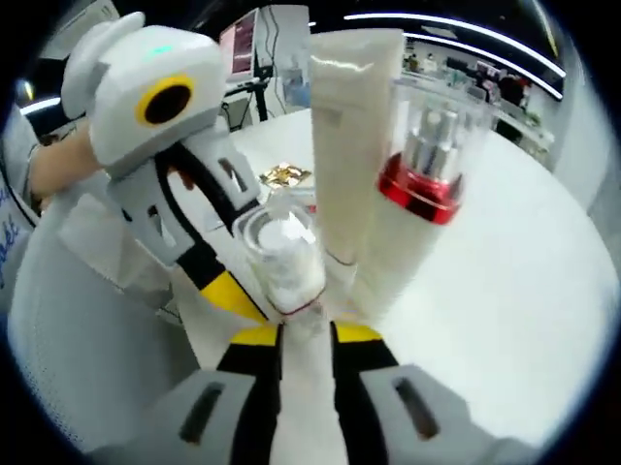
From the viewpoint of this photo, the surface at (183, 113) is 7.4 cm away.
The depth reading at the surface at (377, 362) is 6.3 cm.
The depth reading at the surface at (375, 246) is 10.2 cm.
